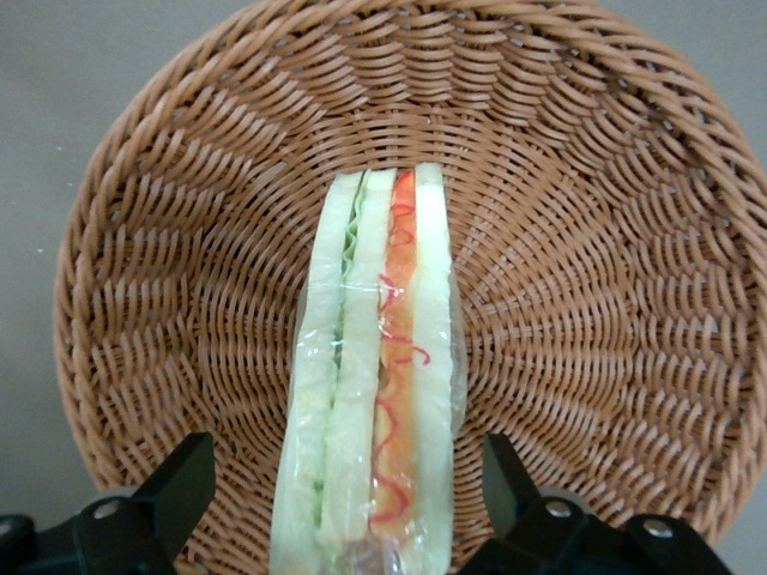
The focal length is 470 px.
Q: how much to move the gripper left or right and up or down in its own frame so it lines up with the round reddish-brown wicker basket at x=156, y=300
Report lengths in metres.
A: Left: 0.094 metres, up: 0.041 metres
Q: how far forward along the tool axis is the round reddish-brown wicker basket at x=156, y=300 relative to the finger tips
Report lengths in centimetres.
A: 5.8 centimetres
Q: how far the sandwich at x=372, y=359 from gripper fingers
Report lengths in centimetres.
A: 3.8 centimetres
